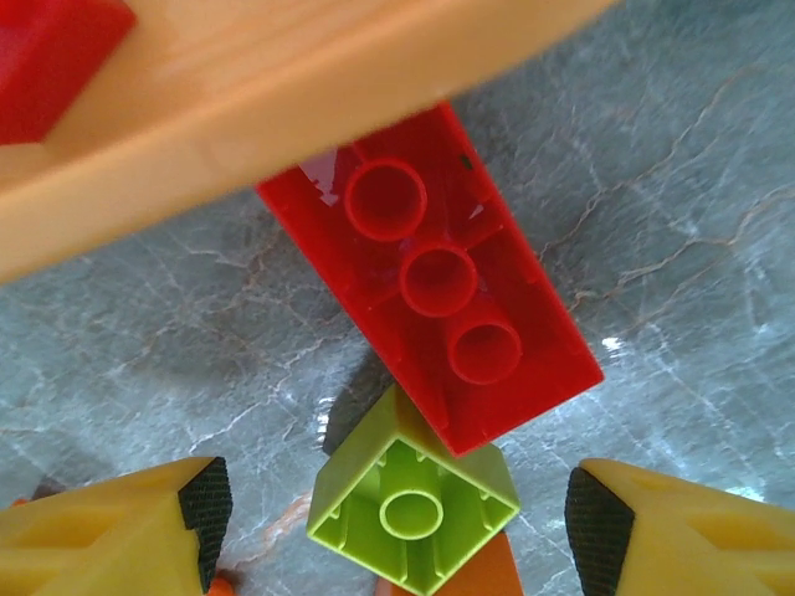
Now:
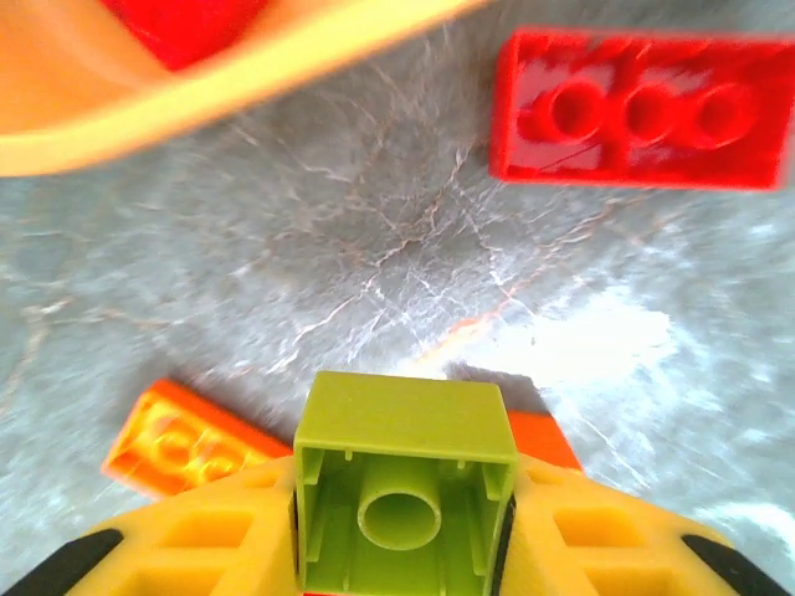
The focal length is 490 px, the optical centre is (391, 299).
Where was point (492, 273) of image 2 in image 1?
hidden
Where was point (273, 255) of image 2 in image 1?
[155, 353]
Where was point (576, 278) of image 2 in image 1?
hidden
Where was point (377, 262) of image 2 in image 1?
[285, 364]
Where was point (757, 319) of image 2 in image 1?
[751, 429]
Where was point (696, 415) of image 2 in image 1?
hidden
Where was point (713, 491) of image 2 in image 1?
out of view
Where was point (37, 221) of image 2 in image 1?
out of view
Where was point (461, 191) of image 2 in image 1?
hidden
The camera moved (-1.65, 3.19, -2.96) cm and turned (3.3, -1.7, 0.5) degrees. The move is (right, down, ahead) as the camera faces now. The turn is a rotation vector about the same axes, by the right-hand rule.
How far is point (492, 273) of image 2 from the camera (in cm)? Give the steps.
In image 1: hidden, so can't triangulate
Estimated depth ≈ 14.1 cm
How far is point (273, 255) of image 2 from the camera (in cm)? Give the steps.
In image 1: (155, 353)
Lens distortion: small
Corrected for the turn = (155, 353) rotated by (-3.3, 1.7, -0.5) degrees = (171, 383)
Disparity in y = 383 − 255 = 128 px
Pixels from centre = 383 − 299 = 84 px
Depth = (focal length × move down − pixels from centre × move ahead) ÷ disparity = (490 × 3.19 − 84 × (-2.96)) ÷ 128 = (1563.1 − (-248.64)) ÷ 128 = 1811.74 ÷ 128 = 14.2 cm
